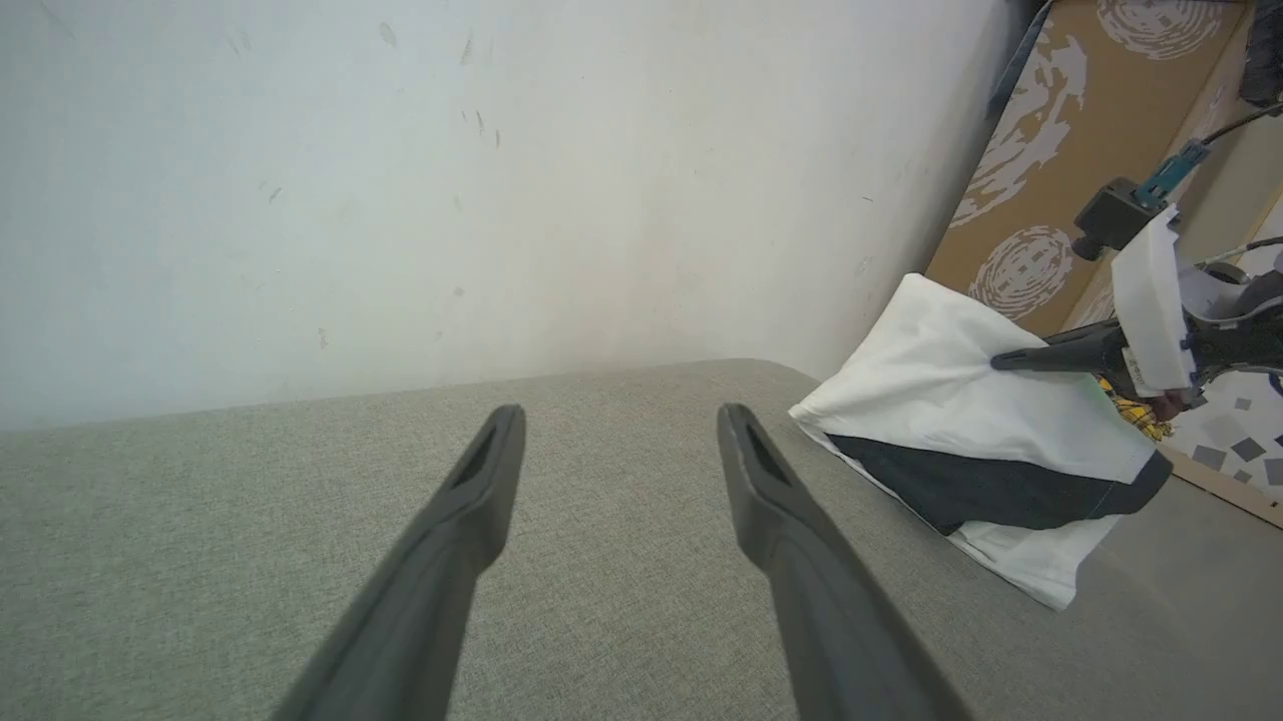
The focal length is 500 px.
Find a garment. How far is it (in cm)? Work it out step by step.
Pixel: (915, 397)
Opposite edges: (923, 518), (1031, 373)
Apparent size = √((1031 - 923)² + (518 - 373)²) = 181 px
Actual size ≈ 13.1 cm
Depth = focal length × actual size / apparent size = 500 × 13.1 / 181 = 36.2 cm
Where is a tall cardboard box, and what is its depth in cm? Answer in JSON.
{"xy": [1134, 66], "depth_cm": 69.1}
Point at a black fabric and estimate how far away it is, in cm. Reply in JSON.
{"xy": [959, 489], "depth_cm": 35.7}
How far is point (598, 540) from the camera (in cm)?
27.0
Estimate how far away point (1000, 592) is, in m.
0.321
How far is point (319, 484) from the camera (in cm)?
27.0
